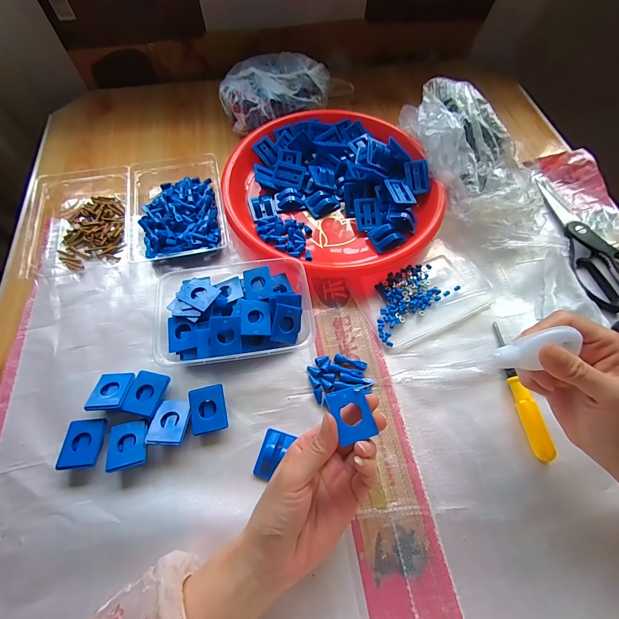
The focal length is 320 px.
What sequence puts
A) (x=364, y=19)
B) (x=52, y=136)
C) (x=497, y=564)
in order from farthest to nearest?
(x=364, y=19), (x=52, y=136), (x=497, y=564)

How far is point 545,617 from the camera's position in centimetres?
26.9

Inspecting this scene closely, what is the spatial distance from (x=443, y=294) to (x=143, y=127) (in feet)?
1.82

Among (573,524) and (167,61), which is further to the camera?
(167,61)

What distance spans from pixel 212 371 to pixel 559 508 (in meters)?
0.37

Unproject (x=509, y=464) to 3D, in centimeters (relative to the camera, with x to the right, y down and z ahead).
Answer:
(19.7, 15.2, 31.8)

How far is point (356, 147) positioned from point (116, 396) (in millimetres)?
447

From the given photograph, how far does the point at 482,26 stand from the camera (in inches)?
25.29

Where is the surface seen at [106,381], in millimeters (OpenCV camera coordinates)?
(-212, 76, 336)

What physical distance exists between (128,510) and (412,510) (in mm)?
260

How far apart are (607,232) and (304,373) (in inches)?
18.46

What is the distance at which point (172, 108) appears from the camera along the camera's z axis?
0.58m

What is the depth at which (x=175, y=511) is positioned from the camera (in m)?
0.29

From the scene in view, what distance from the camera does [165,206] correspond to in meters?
0.44

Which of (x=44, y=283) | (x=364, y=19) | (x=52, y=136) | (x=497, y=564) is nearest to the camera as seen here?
(x=497, y=564)

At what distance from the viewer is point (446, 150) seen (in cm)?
40.3

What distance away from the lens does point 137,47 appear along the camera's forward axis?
56.8 centimetres

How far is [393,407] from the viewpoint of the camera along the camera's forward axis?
1.117 feet

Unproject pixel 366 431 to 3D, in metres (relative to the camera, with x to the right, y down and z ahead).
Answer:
(0.044, 0.095, 0.251)

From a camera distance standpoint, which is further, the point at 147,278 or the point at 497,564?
the point at 147,278

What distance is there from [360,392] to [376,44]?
27.02 inches

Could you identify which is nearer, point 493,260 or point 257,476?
point 257,476

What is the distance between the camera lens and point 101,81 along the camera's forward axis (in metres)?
0.59
